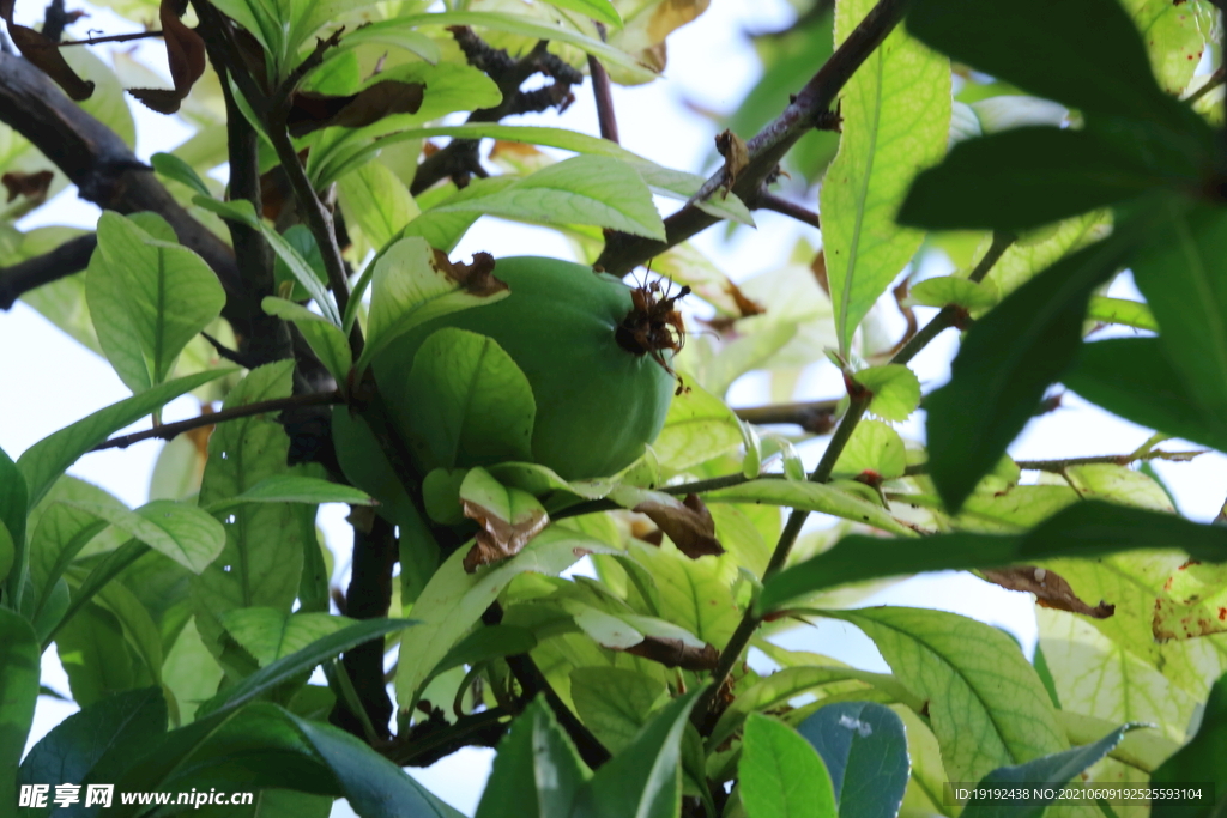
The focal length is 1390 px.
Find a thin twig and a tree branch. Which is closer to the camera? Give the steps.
Thin twig: pixel (1085, 461), depth ≈ 38.6 cm
Tree branch: pixel (823, 474), depth ≈ 35.1 cm
Comparison: 35.1 < 38.6
Closer to the camera: tree branch
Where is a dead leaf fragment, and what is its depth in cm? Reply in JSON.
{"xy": [352, 107], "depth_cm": 35.0}
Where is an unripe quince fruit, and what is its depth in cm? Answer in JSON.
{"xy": [564, 364], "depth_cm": 33.8}
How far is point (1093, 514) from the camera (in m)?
0.208
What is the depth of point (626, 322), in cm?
34.7
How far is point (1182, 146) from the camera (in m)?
0.199
